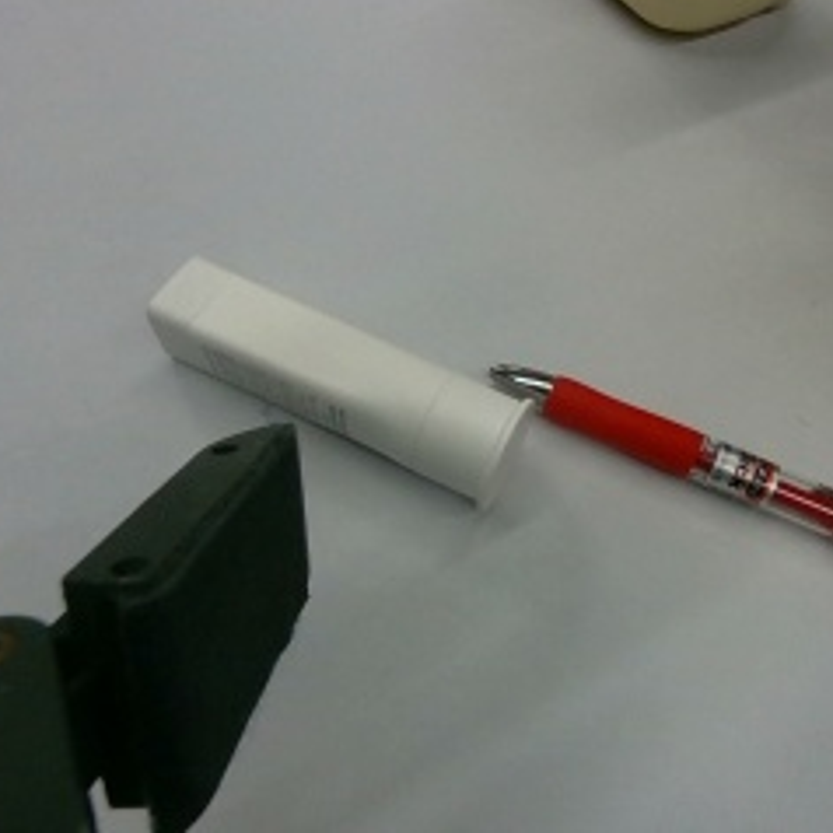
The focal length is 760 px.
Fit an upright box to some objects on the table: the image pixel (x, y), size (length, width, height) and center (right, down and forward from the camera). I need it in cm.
- beige plastic object: [449, 428]; [8.9, 2.2, 2.3]; [-1.9, -0.7, 18.0] cm

